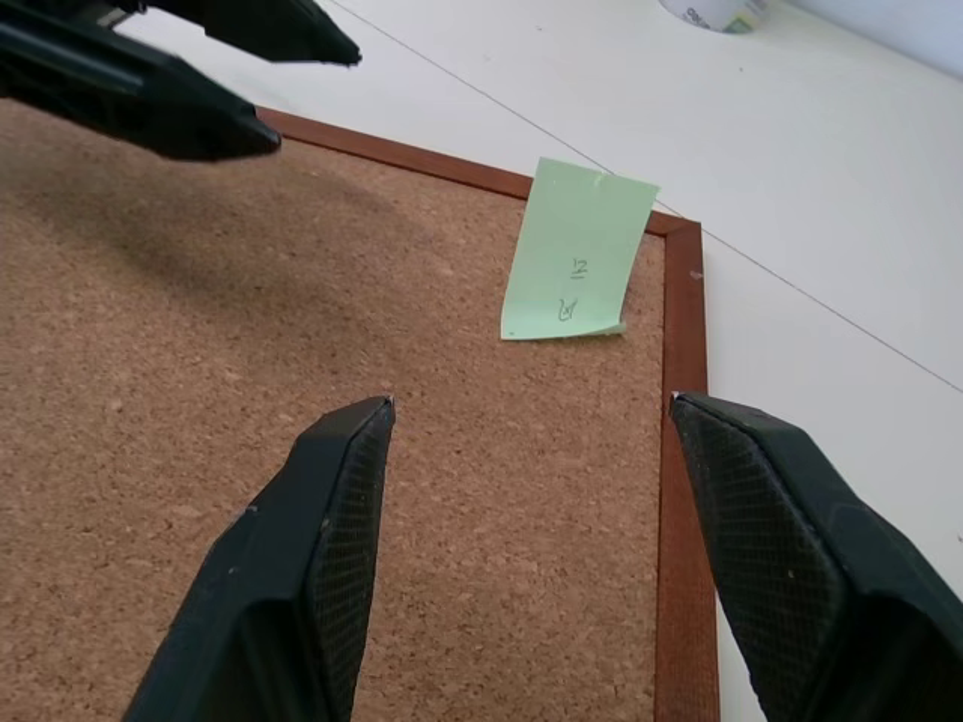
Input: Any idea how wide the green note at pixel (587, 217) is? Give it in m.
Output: about 0.047 m
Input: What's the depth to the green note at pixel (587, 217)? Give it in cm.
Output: about 22.6 cm
